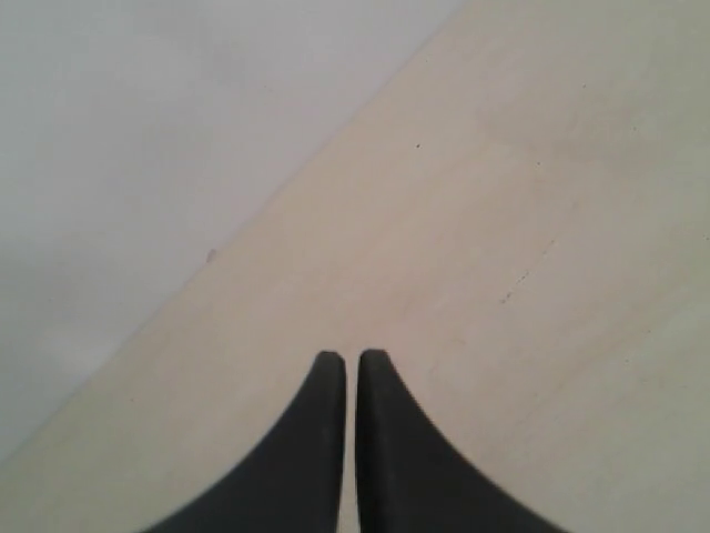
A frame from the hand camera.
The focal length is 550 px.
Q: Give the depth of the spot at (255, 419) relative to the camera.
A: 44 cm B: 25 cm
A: A
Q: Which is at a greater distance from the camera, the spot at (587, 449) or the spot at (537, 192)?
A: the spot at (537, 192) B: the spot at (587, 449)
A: A
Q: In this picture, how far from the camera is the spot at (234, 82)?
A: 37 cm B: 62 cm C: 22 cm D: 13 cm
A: B
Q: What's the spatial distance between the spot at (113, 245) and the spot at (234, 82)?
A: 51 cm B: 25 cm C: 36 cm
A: B
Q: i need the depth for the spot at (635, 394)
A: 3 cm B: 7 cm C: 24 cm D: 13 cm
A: C
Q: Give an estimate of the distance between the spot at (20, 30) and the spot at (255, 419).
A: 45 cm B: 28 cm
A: A
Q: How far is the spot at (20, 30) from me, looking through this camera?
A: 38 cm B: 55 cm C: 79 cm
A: B
